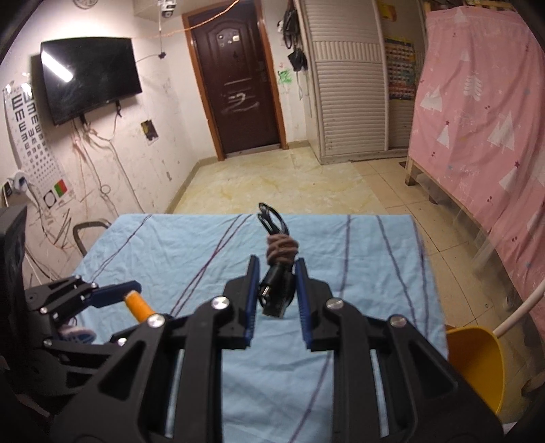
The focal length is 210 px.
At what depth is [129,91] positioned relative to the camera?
3.636 ft

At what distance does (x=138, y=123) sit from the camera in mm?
1355

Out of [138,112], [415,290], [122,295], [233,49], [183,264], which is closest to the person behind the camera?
[122,295]

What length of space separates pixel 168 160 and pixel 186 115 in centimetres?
78.0

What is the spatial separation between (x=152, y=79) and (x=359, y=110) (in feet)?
6.802

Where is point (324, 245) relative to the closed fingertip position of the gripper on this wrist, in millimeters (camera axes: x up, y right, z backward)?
(-1, 57, -117)

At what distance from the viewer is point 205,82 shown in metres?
2.064

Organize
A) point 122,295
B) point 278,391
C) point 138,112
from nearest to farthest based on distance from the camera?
point 278,391 → point 122,295 → point 138,112

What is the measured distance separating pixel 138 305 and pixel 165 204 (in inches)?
72.59

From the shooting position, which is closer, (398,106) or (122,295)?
(122,295)

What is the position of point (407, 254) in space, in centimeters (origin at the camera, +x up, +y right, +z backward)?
(-4.7, 15.7, -21.1)

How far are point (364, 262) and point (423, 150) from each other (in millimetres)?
1519

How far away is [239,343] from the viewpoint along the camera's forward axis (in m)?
0.068

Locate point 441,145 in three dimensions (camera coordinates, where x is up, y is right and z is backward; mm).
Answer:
(463, 1114, -1024)

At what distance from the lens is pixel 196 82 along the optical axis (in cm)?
200.5

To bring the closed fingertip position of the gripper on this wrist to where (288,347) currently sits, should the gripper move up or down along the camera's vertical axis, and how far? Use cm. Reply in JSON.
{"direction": "down", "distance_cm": 8.2}

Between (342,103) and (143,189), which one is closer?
(143,189)

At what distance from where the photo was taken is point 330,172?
1.925m

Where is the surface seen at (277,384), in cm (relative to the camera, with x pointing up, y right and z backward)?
(-14.1, 0.1, -13.2)

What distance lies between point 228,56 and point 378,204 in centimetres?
228.3

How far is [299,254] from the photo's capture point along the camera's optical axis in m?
0.242

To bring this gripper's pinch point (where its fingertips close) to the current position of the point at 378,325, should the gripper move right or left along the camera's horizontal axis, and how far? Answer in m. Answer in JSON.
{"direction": "right", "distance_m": 0.039}

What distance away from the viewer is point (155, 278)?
247 millimetres

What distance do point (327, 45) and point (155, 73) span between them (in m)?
1.705

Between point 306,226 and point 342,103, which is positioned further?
point 342,103

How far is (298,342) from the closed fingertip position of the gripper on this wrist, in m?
0.088

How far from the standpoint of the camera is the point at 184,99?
2.101 metres
